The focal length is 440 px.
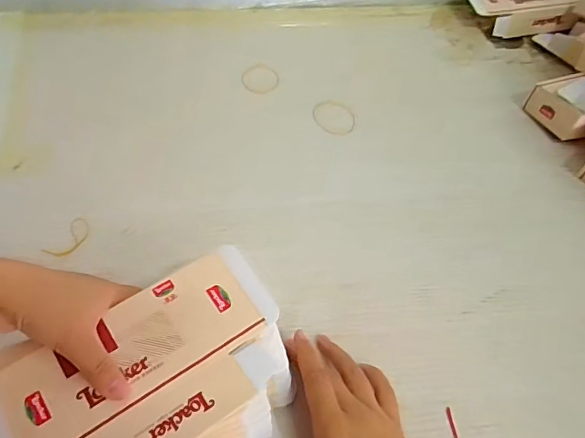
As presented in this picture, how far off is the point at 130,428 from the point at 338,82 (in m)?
0.454

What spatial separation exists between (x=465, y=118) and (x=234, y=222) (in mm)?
305

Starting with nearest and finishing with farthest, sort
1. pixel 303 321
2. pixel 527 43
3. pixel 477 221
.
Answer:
pixel 303 321 → pixel 477 221 → pixel 527 43

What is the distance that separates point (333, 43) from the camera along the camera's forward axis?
600mm

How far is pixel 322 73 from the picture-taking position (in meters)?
0.570

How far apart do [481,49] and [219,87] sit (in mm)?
375

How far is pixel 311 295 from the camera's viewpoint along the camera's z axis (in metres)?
0.409

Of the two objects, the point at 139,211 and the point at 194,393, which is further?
the point at 139,211

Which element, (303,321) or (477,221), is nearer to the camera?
(303,321)

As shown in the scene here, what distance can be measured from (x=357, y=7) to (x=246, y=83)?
233 mm

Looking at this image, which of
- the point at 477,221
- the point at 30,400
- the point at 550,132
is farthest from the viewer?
the point at 550,132

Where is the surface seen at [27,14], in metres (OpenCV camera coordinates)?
(-0.355, -0.273, 0.563)

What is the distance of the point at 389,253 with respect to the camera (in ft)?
1.460

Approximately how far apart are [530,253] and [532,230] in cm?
2.7

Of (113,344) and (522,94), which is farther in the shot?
(522,94)

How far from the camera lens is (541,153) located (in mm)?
555

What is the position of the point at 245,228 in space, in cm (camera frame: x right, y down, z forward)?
(-4.9, 1.1, 44.6)

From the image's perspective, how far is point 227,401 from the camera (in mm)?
272

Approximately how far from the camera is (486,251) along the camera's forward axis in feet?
1.522

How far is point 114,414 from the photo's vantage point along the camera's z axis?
0.254 meters

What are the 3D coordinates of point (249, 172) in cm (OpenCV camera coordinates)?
(-5.0, -5.0, 48.8)

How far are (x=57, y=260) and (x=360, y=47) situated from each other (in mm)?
450

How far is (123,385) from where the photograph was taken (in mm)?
256
